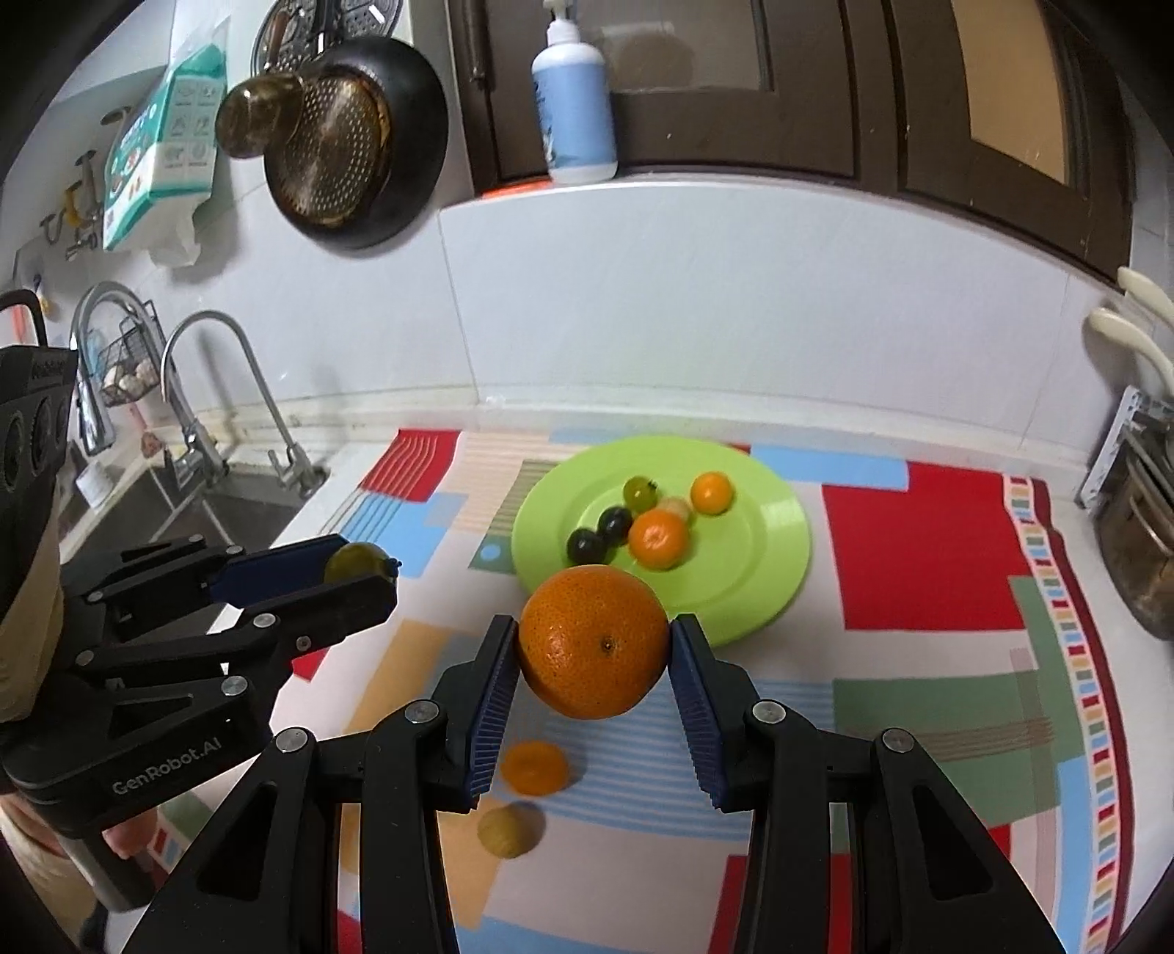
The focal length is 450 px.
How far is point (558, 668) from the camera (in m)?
0.101
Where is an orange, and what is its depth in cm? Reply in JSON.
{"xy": [593, 630], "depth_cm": 10.3}
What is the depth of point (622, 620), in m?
0.105
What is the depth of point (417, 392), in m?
0.461
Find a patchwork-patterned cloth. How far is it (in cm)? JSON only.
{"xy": [939, 614], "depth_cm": 24.8}
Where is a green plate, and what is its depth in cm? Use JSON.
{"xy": [743, 568], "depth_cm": 29.7}
